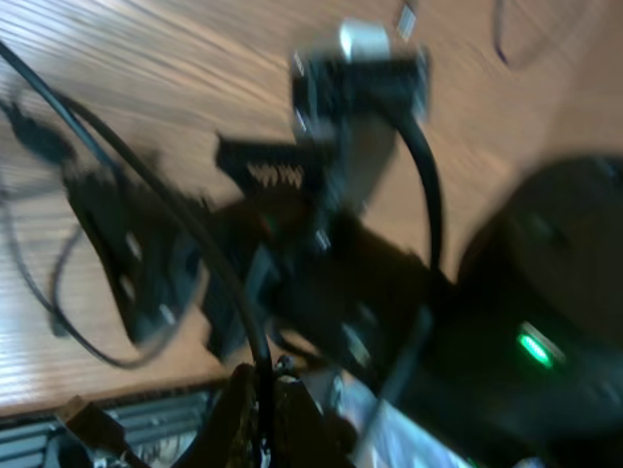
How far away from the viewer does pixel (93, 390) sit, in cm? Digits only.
40.5

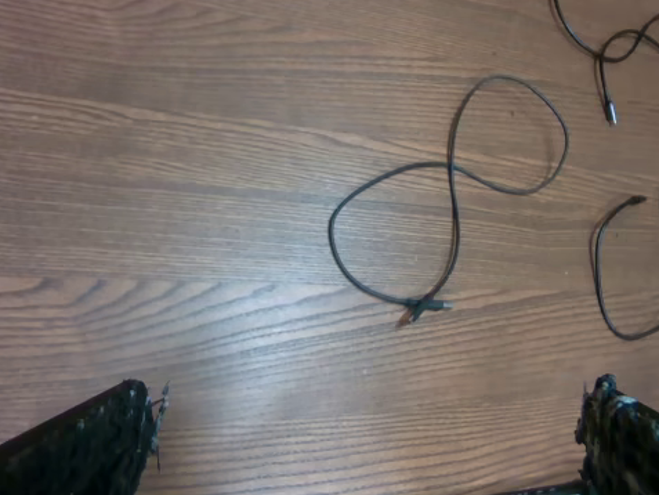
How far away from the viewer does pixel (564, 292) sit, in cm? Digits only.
50.0

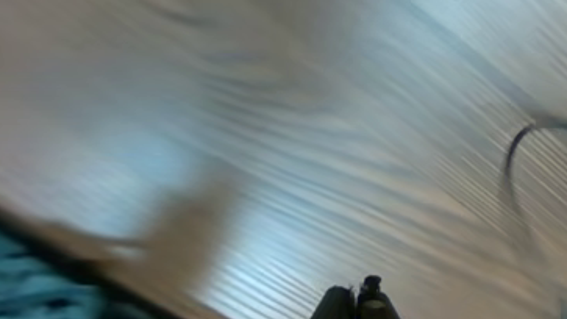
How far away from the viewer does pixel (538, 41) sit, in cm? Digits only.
31.5

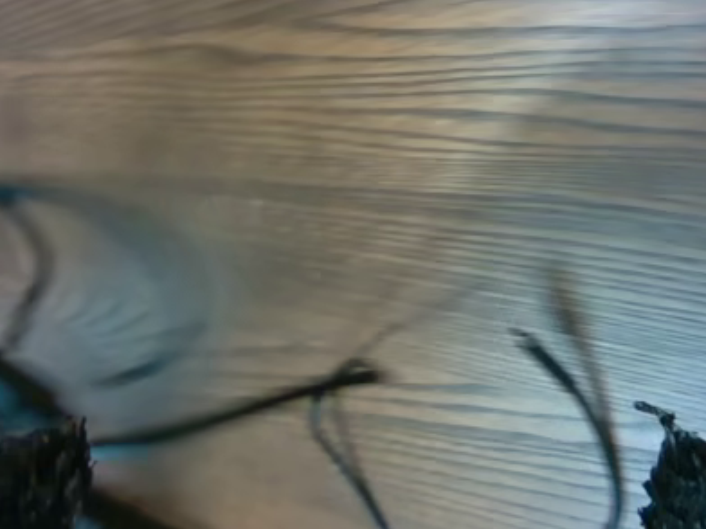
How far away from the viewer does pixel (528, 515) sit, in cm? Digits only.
28.5

